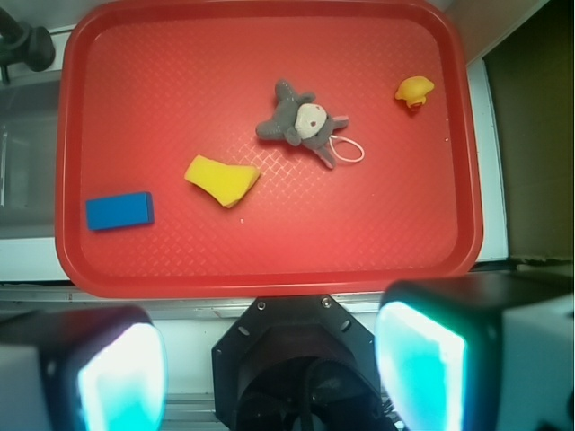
Say the depth of the spot at (103,17).
A. 11 inches
B. 23 inches
A
How long would a straight line from the spot at (332,123) to the spot at (372,288) be?
A. 10 inches
B. 6 inches
B
Is the spot at (332,123) at less than 4 inches from the camera?
A. Yes
B. No
B
From the viewpoint of this shot, is the spot at (425,186) under 20 inches away?
A. Yes
B. No
A
